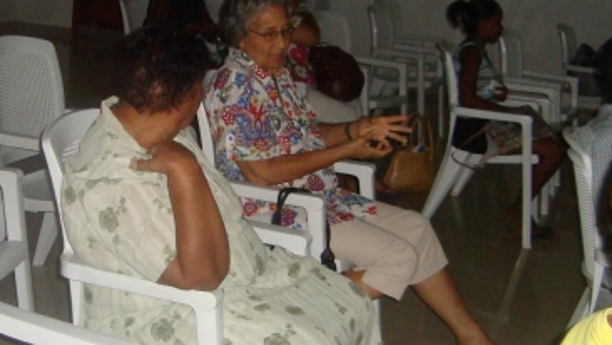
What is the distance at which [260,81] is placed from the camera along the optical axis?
96.3 inches

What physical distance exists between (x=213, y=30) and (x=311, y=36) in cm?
169

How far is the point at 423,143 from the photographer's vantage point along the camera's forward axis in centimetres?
271

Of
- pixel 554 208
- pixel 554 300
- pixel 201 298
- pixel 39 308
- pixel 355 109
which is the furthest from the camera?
pixel 554 208

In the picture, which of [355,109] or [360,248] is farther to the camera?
[355,109]

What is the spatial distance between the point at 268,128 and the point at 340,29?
3272 mm

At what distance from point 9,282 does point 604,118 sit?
81.9 inches

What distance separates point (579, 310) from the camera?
2.80 metres

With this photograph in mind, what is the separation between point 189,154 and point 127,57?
232 millimetres

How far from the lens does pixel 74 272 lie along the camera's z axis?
1.80 metres

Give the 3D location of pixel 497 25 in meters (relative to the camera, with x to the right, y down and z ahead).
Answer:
(1.01, -0.77, 4.79)

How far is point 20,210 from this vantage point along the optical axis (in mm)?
2341

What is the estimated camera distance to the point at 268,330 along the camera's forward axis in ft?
5.86

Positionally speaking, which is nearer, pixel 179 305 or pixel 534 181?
pixel 179 305

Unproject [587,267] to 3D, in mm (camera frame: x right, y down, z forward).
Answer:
(768, 260, 2468)

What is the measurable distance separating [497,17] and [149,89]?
3381 millimetres

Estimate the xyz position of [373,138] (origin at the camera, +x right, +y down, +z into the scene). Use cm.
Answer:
(18, -9, 233)

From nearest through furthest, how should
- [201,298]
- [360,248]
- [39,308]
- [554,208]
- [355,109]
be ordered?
1. [201,298]
2. [360,248]
3. [39,308]
4. [355,109]
5. [554,208]

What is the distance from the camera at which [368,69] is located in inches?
238

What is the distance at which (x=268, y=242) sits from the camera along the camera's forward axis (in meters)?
2.18

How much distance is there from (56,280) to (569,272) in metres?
2.17

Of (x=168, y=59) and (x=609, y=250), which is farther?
(x=609, y=250)

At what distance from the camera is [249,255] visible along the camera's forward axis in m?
1.92
